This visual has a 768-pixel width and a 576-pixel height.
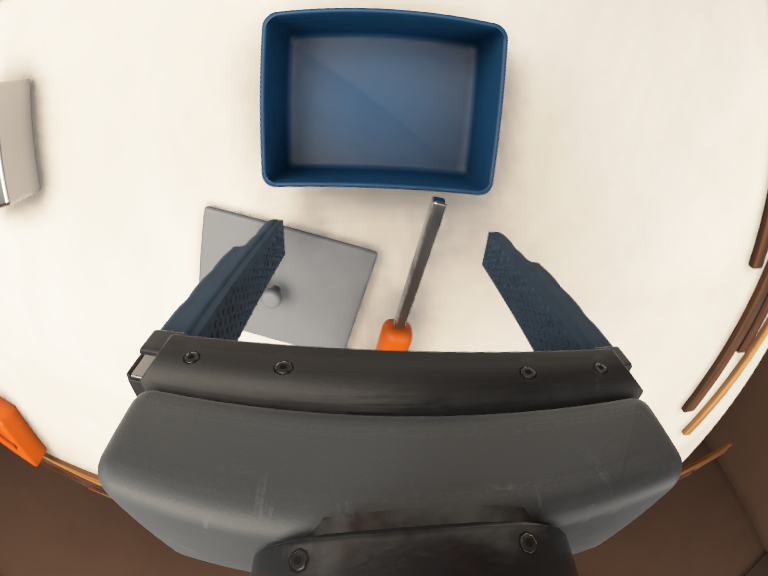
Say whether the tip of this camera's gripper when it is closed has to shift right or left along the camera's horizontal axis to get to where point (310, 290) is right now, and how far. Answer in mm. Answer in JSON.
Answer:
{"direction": "left", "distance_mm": 59}

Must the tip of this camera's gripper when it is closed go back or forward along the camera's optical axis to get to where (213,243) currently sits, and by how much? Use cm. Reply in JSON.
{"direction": "forward", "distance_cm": 2.7}

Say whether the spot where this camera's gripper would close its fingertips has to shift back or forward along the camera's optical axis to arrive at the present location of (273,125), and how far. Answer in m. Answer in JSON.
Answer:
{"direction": "back", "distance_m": 0.036}

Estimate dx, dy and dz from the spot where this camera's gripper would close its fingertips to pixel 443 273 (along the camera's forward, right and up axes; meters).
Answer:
(0.052, 0.045, -0.018)

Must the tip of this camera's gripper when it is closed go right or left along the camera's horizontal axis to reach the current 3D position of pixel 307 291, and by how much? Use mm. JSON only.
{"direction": "left", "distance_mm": 61}

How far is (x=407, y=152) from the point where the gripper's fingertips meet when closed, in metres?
0.06

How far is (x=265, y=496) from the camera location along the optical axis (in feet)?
0.14

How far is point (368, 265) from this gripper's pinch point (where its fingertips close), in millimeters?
44

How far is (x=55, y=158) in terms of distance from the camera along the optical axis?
0.19 metres

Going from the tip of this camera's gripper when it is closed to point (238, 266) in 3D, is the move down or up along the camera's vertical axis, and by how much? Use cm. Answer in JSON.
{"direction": "down", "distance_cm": 2.0}

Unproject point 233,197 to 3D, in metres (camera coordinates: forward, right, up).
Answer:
(0.223, -0.111, 0.067)

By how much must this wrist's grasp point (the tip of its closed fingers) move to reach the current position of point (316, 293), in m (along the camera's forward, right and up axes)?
(0.051, -0.054, -0.033)

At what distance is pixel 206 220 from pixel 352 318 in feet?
0.46

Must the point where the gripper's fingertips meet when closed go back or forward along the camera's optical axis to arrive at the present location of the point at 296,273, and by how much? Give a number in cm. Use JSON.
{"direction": "forward", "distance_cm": 4.2}

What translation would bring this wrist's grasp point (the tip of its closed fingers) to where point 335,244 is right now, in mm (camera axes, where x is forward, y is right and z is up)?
(32, -37, 3)

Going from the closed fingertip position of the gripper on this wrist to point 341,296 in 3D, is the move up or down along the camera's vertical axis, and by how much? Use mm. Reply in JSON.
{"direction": "down", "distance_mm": 36}

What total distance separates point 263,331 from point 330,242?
0.341 feet

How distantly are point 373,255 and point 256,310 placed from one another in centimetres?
11.0

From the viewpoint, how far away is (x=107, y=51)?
151mm

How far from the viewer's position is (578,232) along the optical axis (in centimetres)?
24.2
